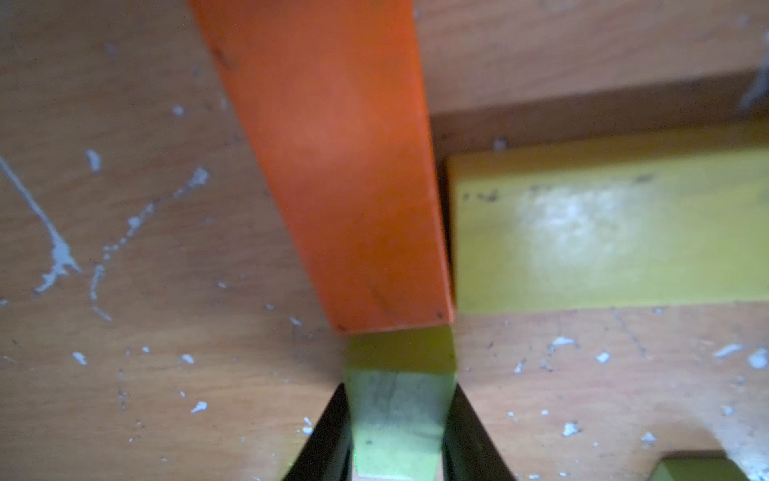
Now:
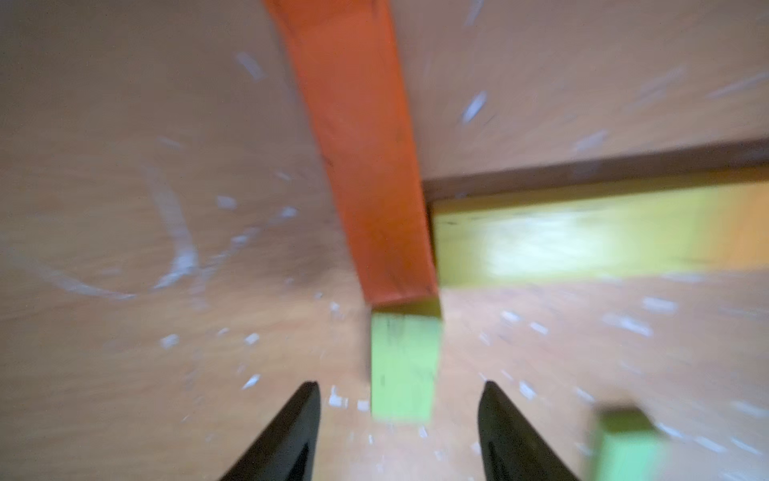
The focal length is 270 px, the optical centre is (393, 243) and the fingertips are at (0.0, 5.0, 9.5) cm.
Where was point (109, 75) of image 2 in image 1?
out of view
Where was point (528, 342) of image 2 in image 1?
[584, 374]
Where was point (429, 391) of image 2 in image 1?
[435, 460]
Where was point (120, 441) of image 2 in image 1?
[64, 459]
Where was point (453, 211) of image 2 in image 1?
[490, 175]
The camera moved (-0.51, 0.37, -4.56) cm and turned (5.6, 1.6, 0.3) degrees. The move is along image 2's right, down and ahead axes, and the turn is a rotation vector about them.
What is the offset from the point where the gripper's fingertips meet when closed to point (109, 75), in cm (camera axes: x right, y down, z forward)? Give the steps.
In image 1: out of view, so can't triangulate
Depth ≈ 9.0 cm
Right of the camera ≈ -9.5 cm
Down from the camera ≈ -5.2 cm
Offset = (right, down, depth) - fingertips = (-9.5, -5.2, 9.0) - (0.0, 5.0, 9.5) = (-9.5, -10.2, -0.5) cm
Between the fingers? no
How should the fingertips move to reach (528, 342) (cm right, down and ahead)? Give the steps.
In image 1: (584, 374)
Lens distortion: small
Without the rotation = (584, 374) rotated by (-5.6, -1.6, -0.3) degrees = (584, 404)
Disparity in y = 404 - 342 = 62 px
Pixels from centre = 404 - 243 = 161 px
Depth = (focal length * move down - pixels from centre * move ahead) / disparity = (270 * 0.37 - 161 * (-4.56)) / 62 = (99.9 - (-734.16)) / 62 = 834.06 / 62 = 13.5 cm
Right of the camera ≈ 6.7 cm
Down from the camera ≈ 4.6 cm
Offset = (right, down, depth) - fingertips = (6.7, 4.6, 13.5) - (0.0, 5.0, 9.5) = (6.7, -0.4, 4.0) cm
Between the fingers? no
